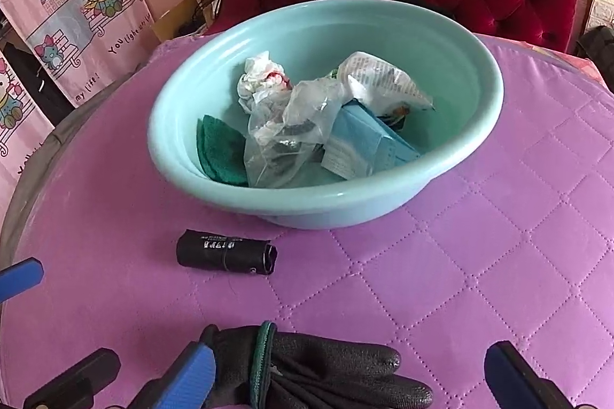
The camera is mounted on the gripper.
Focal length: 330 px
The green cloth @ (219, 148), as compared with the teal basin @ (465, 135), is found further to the left in the image.
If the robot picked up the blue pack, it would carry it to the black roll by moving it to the left in the frame.
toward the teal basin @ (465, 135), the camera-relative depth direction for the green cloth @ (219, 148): closer
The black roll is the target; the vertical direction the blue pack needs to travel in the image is down.
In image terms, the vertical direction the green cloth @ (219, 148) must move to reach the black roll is down.
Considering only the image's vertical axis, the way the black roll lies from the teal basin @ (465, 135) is down.
